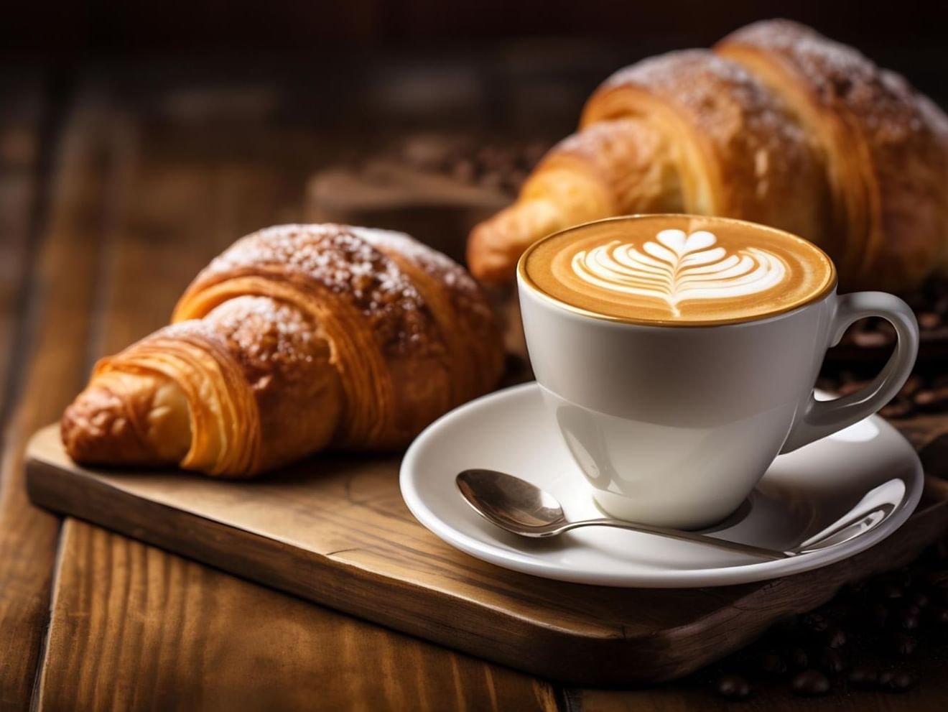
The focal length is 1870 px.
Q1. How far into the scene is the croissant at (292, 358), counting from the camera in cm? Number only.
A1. 59.4

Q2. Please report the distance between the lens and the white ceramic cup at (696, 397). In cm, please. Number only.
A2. 51.2

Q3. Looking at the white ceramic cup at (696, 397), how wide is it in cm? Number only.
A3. 10.1

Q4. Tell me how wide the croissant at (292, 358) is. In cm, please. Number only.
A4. 7.2

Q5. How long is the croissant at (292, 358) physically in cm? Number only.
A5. 14.1

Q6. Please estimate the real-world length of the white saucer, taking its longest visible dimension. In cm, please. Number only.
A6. 15.1

